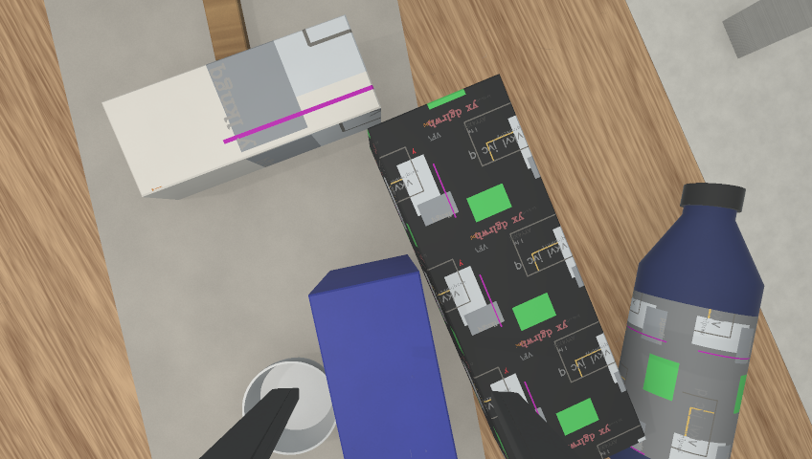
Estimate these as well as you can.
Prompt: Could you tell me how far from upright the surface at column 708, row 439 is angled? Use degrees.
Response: 86

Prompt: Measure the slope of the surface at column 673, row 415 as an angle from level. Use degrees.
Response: 38

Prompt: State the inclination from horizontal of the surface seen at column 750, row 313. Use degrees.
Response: 17

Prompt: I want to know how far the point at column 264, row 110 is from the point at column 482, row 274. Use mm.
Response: 143

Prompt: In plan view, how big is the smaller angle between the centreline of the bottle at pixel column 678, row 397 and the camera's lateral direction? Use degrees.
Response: 80

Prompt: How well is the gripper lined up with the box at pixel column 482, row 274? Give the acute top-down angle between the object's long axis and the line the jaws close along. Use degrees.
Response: 66

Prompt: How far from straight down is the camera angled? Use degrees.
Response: 4

